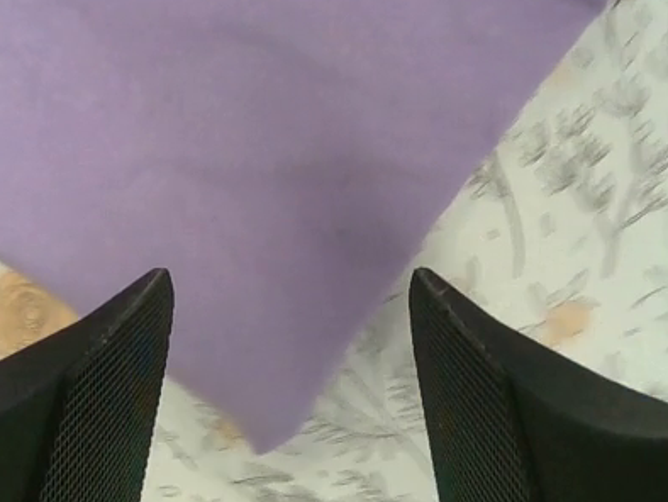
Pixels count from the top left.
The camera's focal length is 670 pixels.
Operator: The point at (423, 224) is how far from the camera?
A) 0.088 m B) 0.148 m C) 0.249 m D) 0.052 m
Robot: C
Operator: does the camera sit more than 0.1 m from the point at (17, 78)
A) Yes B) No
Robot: A
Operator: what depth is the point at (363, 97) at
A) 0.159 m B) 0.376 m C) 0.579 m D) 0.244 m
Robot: D
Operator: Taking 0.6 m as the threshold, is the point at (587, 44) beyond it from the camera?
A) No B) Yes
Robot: A
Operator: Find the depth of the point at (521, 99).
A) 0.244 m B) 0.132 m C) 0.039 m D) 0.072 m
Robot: A
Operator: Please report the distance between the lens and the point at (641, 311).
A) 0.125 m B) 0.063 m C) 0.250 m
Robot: C
